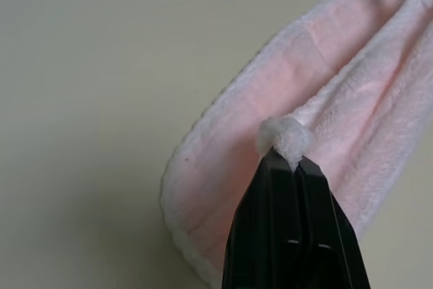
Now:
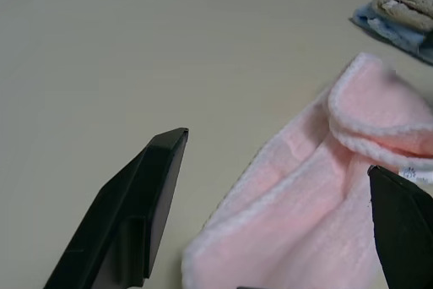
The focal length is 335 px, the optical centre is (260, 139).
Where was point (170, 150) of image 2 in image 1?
on the gripper
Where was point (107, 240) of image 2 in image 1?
on the gripper
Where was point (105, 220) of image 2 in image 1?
on the gripper
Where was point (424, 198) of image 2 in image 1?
on the gripper
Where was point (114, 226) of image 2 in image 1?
on the gripper
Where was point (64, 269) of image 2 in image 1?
on the gripper
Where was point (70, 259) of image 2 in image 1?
on the gripper
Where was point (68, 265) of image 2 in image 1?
on the gripper
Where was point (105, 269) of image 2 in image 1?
on the gripper
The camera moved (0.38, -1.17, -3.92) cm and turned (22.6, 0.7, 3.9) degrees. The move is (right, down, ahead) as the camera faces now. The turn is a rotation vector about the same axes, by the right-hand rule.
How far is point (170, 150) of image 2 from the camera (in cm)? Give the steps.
Match in image 1: it moves with the camera, so can't triangulate
Depth ≈ 9.9 cm
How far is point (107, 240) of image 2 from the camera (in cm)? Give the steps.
Match in image 1: it moves with the camera, so can't triangulate
Depth ≈ 7.0 cm
